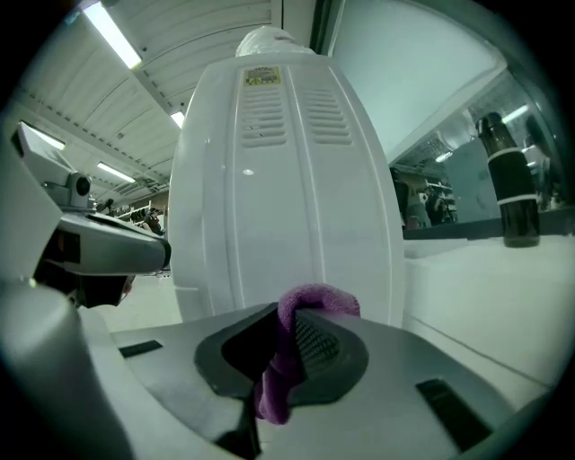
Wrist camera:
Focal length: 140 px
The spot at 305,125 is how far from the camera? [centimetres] Approximately 14.0 cm
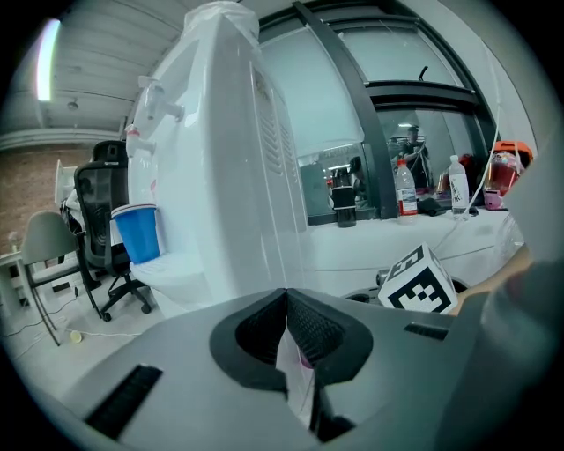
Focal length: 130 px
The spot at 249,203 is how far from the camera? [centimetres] Approximately 12.8 cm
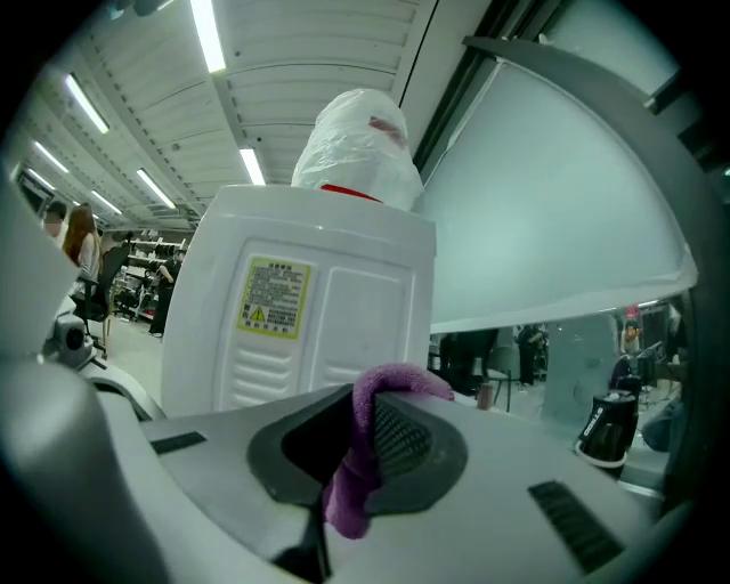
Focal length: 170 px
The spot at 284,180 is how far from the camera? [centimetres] Approximately 230.1 cm
